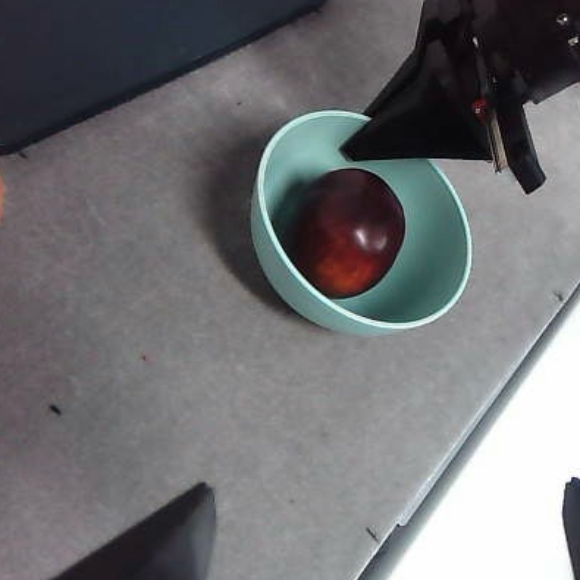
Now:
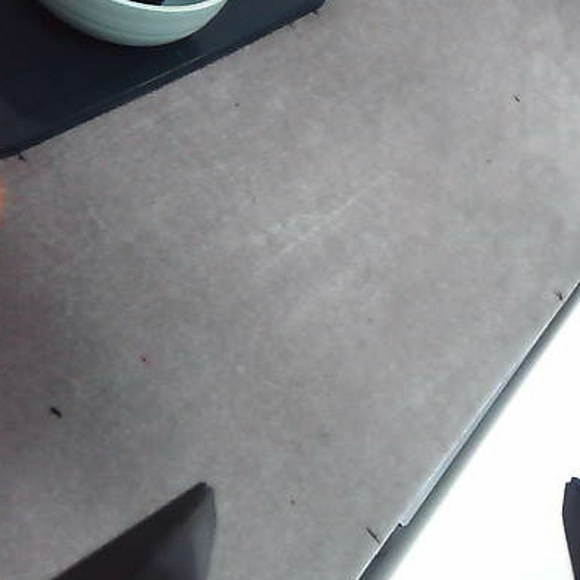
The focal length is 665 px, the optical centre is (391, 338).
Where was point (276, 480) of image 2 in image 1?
[276, 480]
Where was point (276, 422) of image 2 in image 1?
[276, 421]
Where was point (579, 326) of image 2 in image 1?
[578, 327]
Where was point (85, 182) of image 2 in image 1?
[86, 180]
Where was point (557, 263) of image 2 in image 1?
[557, 264]
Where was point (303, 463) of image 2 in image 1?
[302, 462]
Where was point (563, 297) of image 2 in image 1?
[563, 298]
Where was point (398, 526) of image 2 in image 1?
[396, 526]
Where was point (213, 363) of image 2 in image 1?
[213, 362]
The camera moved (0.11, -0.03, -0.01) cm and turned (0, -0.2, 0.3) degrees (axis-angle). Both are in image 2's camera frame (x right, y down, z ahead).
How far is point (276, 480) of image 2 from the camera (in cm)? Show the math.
In image 1: (276, 480)
Lens distortion: small
With the camera's turn undone = (276, 480) rotated by (0, 0.2, -0.3) degrees = (279, 481)
Parallax in x = 279 - 276 = 3 px, too small to triangulate
Depth by eye ≈ 32.3 cm
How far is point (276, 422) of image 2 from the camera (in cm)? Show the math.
In image 1: (276, 421)
Lens distortion: small
With the camera's turn undone = (276, 421) rotated by (0, 0.2, -0.3) degrees = (279, 422)
Parallax in x = 279 - 276 = 3 px, too small to triangulate
Depth by eye ≈ 33.3 cm
